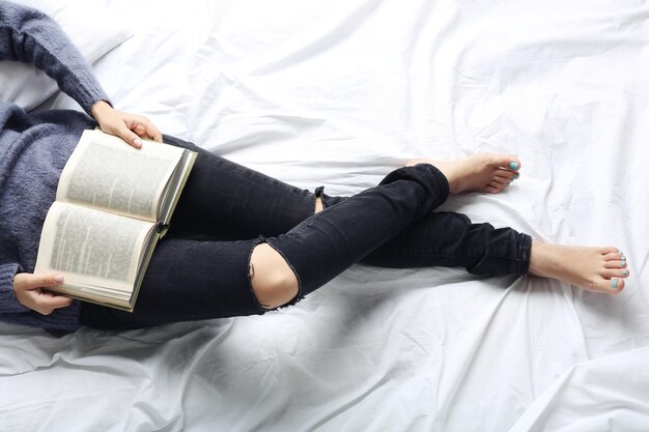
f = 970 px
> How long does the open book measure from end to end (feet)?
1.0 feet
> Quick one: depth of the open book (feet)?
5.5 feet
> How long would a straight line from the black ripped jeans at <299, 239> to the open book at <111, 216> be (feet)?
1.1 feet
